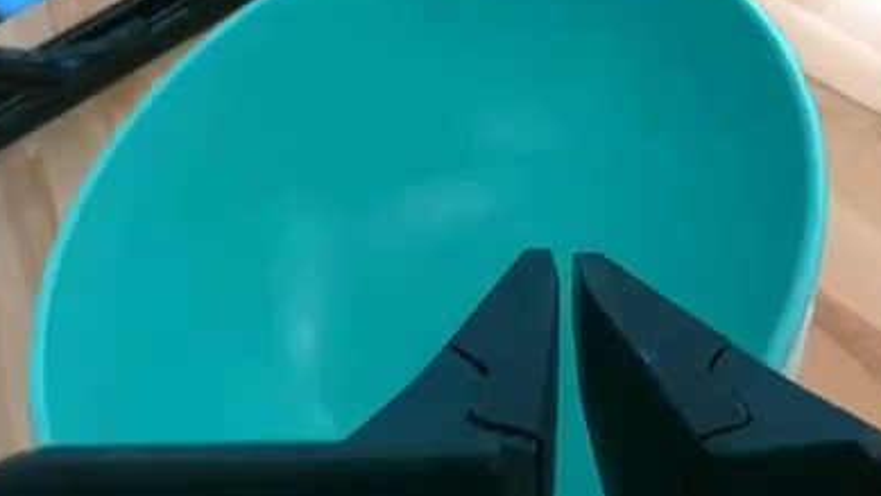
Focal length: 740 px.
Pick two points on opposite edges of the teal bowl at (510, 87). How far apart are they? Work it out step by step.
True size ≈ 15.1 cm
Edge pixels: (62, 234), (813, 112)
Apparent size = √((813 − 62)² + (234 − 112)²) = 761 px
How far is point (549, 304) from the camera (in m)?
0.086
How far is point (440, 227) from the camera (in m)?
0.209
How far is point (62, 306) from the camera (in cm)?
14.4
